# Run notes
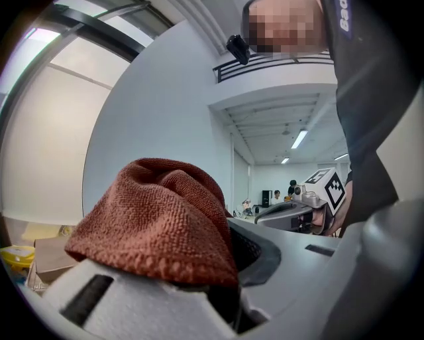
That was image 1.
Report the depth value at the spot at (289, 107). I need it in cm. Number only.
123

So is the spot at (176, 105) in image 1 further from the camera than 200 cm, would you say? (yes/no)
no

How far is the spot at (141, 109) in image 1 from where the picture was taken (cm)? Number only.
58

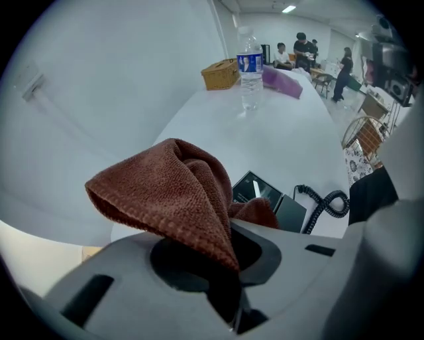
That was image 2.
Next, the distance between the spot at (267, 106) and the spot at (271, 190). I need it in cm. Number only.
28

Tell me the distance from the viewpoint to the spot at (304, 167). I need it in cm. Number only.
16

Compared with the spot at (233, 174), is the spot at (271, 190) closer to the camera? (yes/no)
yes

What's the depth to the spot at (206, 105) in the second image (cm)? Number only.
35

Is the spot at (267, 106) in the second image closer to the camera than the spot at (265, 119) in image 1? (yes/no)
yes

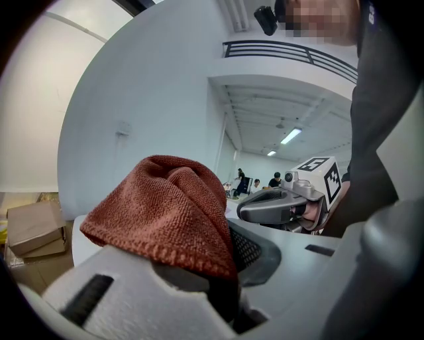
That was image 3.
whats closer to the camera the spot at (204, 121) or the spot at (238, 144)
spot at (204, 121)

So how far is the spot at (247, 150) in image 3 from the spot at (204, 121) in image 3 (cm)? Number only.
286

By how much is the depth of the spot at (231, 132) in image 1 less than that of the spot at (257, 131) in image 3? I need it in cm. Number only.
48

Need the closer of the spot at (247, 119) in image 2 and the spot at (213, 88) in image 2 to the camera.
spot at (247, 119) in image 2

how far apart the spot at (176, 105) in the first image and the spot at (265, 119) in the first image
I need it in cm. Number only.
161

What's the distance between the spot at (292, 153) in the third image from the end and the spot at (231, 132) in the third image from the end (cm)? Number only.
247

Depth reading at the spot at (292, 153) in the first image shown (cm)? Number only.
283

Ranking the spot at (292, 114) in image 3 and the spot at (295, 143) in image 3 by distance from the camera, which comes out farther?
spot at (295, 143) in image 3

